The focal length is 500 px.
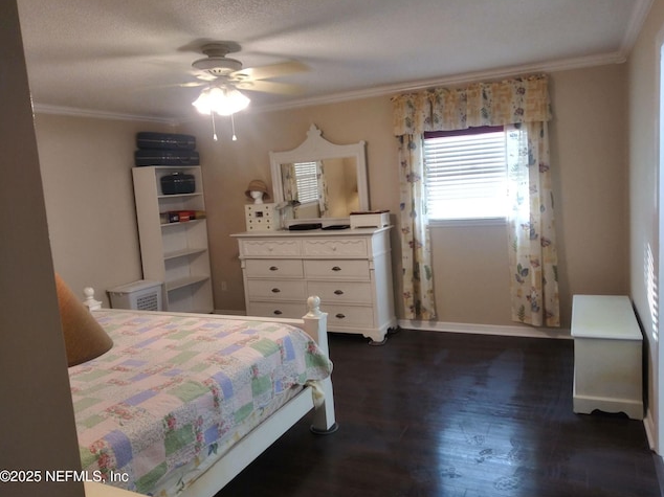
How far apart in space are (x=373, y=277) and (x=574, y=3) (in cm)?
261

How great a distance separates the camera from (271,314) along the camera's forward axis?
5061 mm

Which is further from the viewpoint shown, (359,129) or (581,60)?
(359,129)

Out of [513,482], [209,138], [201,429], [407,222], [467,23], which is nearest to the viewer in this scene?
[201,429]

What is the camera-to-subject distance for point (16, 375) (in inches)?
25.6

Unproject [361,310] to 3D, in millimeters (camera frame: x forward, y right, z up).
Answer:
(4641, 275, -570)

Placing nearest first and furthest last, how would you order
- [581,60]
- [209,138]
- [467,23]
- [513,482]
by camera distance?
[513,482]
[467,23]
[581,60]
[209,138]

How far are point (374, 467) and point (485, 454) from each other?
598 mm

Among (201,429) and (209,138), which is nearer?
(201,429)

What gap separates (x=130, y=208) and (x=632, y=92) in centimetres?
461

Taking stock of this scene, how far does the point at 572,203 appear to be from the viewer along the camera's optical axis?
13.8 ft

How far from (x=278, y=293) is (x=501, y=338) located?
7.01 ft

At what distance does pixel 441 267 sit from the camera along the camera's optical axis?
15.7 ft

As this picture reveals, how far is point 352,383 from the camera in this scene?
3745 mm

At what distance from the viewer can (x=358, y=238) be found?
4535 mm

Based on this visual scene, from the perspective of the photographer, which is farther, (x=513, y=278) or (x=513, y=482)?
(x=513, y=278)

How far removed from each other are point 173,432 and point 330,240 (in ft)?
9.68

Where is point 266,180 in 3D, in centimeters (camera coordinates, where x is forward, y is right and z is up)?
(550, -72, 74)

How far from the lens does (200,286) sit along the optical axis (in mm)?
5890

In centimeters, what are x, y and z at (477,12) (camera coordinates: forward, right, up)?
(267, 77, 126)

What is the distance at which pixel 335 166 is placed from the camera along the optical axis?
201 inches

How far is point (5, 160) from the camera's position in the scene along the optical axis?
2.12ft

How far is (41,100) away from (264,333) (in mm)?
3068
